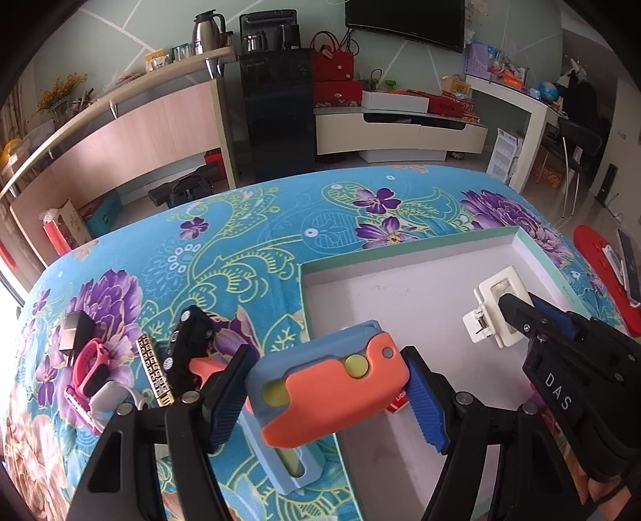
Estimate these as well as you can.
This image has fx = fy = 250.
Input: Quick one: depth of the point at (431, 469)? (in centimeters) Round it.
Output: approx. 12 cm
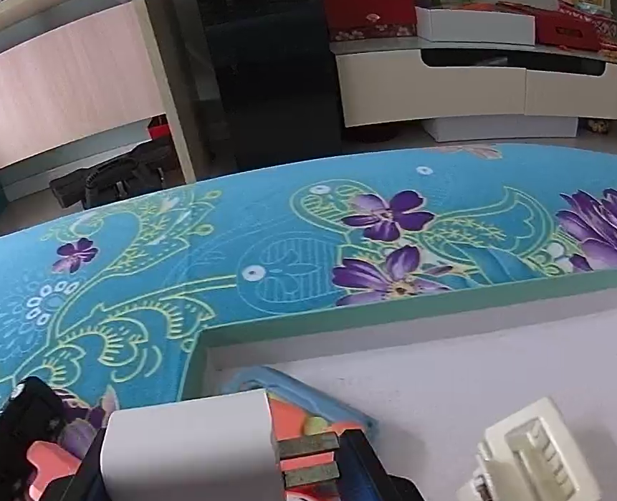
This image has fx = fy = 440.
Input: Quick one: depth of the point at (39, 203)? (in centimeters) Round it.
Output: approx. 144 cm
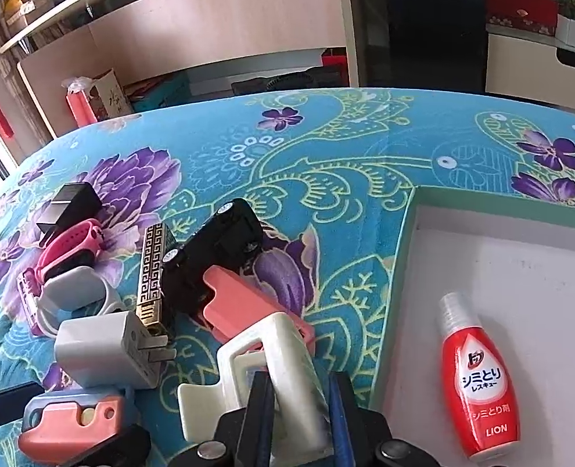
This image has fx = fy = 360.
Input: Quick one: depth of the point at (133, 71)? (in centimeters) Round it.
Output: approx. 148 cm
